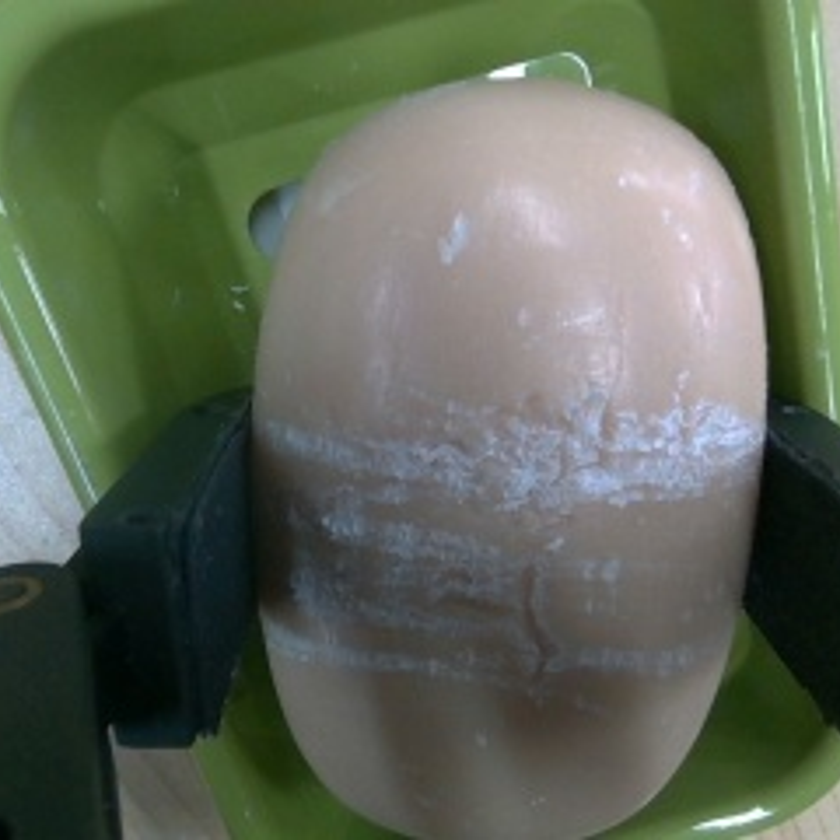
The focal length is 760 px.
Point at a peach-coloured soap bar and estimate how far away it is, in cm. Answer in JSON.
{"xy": [516, 456], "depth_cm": 7.2}
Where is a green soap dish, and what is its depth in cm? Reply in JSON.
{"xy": [40, 211], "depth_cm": 8.2}
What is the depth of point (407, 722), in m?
0.083
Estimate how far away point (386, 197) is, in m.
0.071
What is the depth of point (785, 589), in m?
0.083
